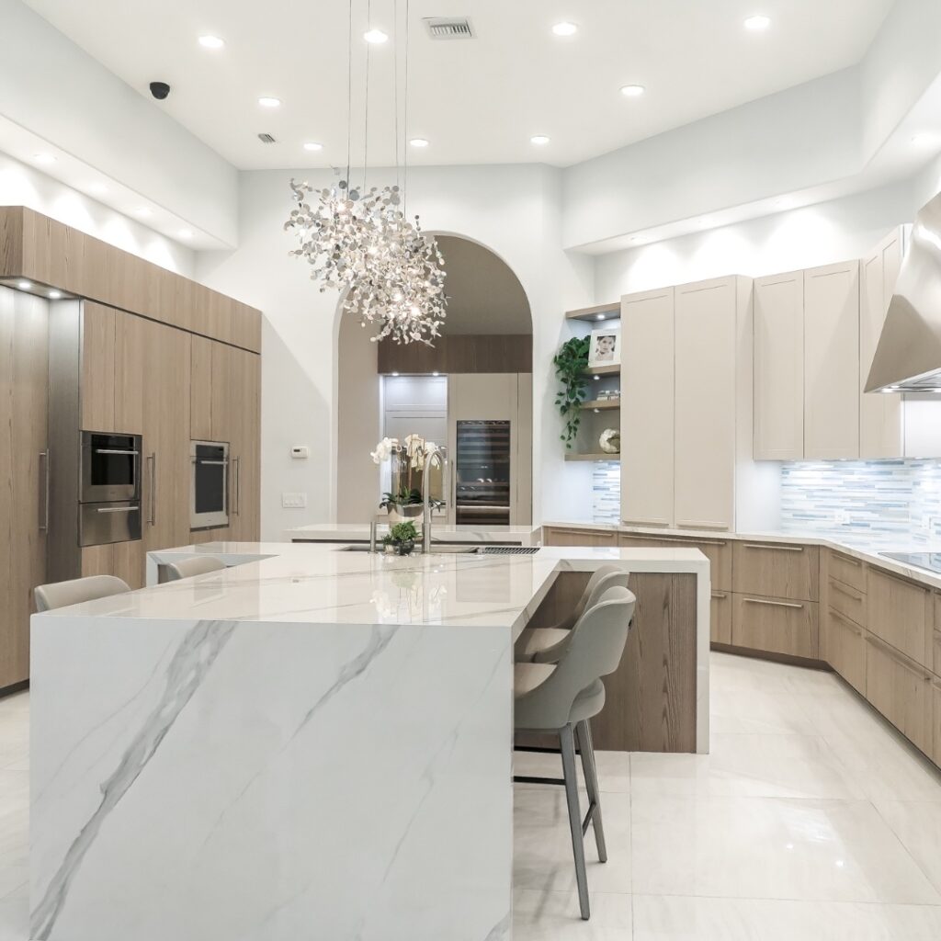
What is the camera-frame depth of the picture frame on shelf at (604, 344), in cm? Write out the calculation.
Edge pixels: (604, 328), (604, 366)
Real size across the line of sight ≈ 29.7 cm
Size in pixels = 366 - 328 = 38 px
Focal length ≈ 880 px
Depth = focal length · real size / size in pixels = 880 · 29.7 / 38 = 687.8 cm
